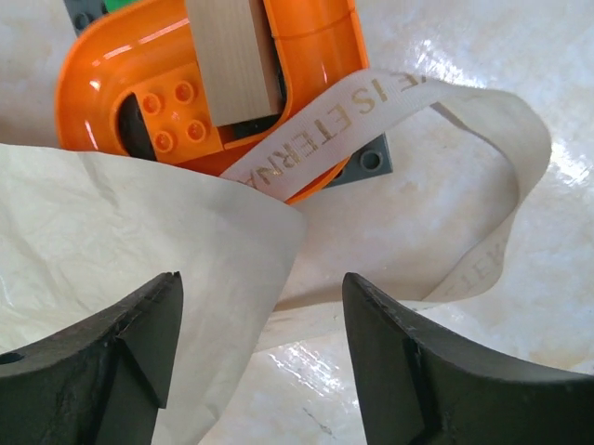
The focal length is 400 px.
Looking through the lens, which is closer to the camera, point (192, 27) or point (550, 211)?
point (192, 27)

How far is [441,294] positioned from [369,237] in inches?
1.71

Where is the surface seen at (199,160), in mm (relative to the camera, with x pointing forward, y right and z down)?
(173, -43, -27)

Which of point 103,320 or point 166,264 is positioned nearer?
point 103,320

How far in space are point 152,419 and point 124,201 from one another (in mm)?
99

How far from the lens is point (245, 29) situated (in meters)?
0.142

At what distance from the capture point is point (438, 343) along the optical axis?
0.278 feet

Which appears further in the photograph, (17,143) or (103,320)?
(17,143)

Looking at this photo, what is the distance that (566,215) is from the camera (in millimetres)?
176

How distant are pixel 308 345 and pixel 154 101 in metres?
0.144

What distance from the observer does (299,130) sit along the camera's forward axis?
0.156 m

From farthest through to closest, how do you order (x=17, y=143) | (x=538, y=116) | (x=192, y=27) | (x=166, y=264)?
(x=17, y=143), (x=166, y=264), (x=538, y=116), (x=192, y=27)

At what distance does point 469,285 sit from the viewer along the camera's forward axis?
192 millimetres

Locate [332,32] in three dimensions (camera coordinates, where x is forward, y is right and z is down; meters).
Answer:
(0.150, 0.013, -0.071)

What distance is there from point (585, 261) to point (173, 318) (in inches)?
6.80

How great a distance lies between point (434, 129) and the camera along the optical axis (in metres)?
0.176

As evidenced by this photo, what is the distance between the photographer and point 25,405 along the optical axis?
0.166 ft

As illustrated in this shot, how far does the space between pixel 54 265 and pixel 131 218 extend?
0.061m

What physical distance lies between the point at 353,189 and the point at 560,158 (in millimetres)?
84

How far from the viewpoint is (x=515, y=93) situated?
0.167 meters

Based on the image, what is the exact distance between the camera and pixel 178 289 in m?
0.139

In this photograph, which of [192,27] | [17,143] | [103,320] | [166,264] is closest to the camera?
[103,320]

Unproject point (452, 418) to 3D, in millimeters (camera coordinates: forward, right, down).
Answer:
(62, 23, 30)
